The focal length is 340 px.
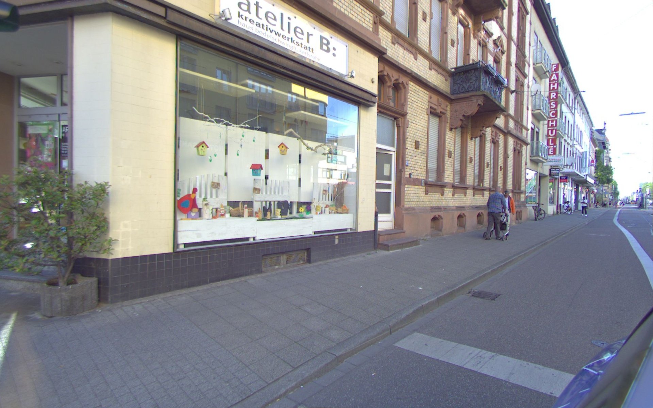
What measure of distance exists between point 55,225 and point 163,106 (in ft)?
5.80

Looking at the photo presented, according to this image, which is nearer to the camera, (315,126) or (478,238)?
(315,126)

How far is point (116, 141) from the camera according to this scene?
3.90m

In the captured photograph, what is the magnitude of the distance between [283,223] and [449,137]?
7.93 meters

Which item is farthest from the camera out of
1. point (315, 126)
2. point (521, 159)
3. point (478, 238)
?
point (521, 159)

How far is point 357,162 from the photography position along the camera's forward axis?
7386 mm

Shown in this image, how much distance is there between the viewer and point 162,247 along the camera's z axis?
4.31m

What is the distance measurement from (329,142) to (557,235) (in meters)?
11.4

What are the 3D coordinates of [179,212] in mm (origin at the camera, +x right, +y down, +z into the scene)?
(-1988, 167, 4710)

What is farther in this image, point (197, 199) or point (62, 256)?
point (197, 199)

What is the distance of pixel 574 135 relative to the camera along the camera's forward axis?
37893 mm

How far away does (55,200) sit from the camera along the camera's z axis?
11.5 feet

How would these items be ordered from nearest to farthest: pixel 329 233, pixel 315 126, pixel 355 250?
pixel 329 233, pixel 355 250, pixel 315 126

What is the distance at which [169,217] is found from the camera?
439 centimetres

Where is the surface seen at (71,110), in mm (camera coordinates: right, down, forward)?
(-2922, -1010, 3944)

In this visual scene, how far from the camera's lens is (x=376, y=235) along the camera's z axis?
7915 mm

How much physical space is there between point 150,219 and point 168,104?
1439 millimetres

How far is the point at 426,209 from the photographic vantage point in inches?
405

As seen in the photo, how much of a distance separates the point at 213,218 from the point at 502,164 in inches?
624

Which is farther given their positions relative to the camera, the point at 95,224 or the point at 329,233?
the point at 329,233

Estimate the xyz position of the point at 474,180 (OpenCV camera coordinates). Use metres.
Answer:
(6.17, -0.76, 13.64)

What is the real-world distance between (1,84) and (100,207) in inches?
157

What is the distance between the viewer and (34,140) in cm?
587
